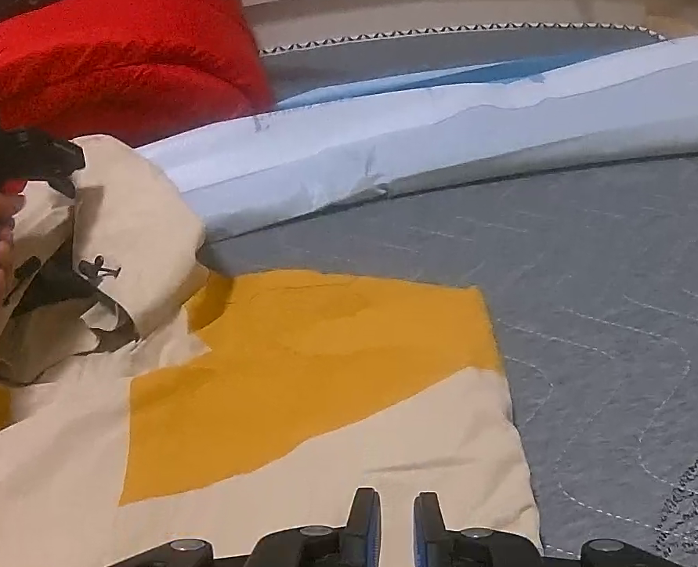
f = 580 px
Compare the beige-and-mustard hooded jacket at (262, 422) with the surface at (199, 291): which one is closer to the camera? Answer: The beige-and-mustard hooded jacket at (262, 422)
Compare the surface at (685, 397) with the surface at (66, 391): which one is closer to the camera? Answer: The surface at (685, 397)
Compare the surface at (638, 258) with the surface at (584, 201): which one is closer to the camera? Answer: The surface at (638, 258)
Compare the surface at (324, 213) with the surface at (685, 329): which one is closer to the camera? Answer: The surface at (685, 329)
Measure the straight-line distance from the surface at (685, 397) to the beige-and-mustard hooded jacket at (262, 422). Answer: About 0.262 m
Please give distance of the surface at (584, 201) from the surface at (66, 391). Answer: About 0.480 m
